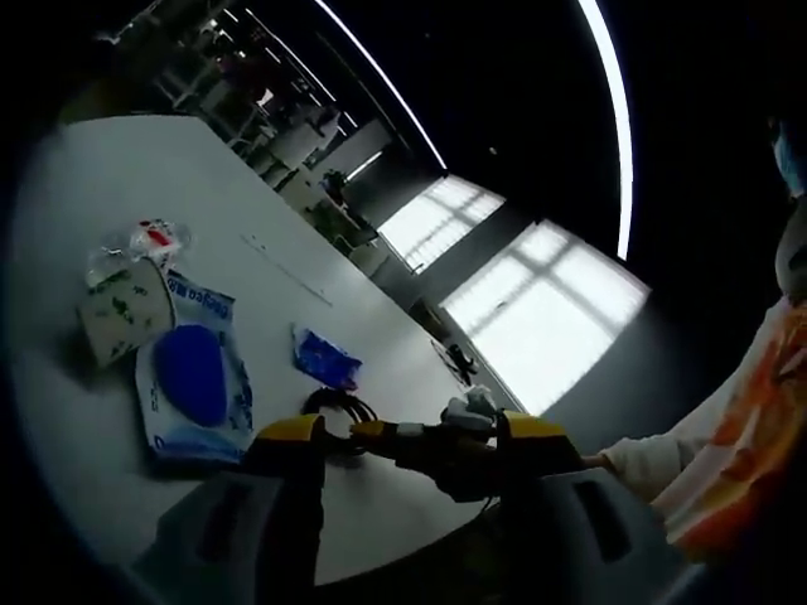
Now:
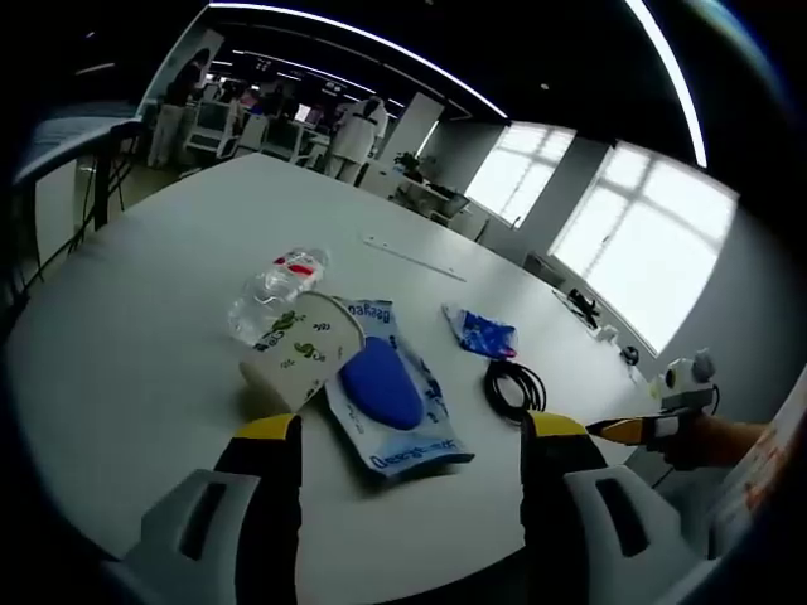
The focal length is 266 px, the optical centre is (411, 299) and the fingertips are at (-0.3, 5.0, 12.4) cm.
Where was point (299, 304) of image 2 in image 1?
[134, 265]
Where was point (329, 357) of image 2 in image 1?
[137, 322]
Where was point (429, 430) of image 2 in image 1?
[226, 434]
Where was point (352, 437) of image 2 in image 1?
[144, 411]
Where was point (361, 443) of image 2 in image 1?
[150, 419]
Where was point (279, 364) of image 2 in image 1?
[94, 312]
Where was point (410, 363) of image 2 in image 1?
[230, 364]
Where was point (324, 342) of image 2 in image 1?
[138, 306]
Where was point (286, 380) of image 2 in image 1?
[97, 329]
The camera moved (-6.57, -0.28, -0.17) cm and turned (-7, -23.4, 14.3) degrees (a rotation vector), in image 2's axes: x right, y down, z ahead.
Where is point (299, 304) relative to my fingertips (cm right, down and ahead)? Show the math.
Same point in image 1: (134, 265)
Lens distortion: too large to triangulate
Estimated depth: about 19.3 cm
Right of the camera: about -8.6 cm
Down from the camera: about 0.4 cm
From the fingertips = (right, down, depth) - fingertips = (-8.6, 0.4, 19.3) - (-0.3, 5.0, 12.4) = (-8.3, -4.6, 6.9) cm
If I closed now, would that point be between the fingertips? no
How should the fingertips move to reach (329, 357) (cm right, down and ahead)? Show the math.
Same point in image 1: (137, 322)
Lens distortion: too large to triangulate
Estimated depth: about 17.6 cm
Right of the camera: about -5.7 cm
Down from the camera: about 4.1 cm
From the fingertips = (right, down, depth) - fingertips = (-5.7, 4.1, 17.6) - (-0.3, 5.0, 12.4) = (-5.4, -0.9, 5.2) cm
If I closed now, would that point be between the fingertips? no
